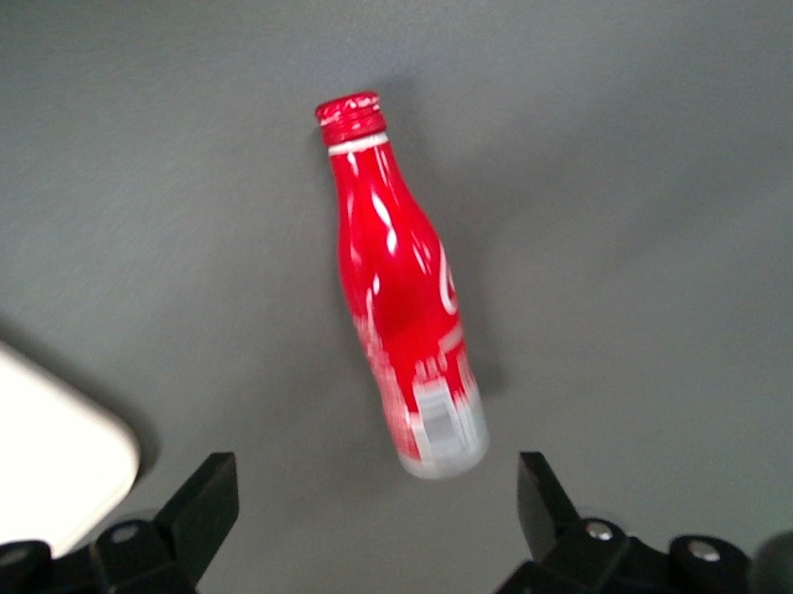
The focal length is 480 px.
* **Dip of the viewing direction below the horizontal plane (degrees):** 71
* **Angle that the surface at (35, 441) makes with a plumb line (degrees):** 89
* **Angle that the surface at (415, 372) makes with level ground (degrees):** 9
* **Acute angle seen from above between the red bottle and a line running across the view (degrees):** 74
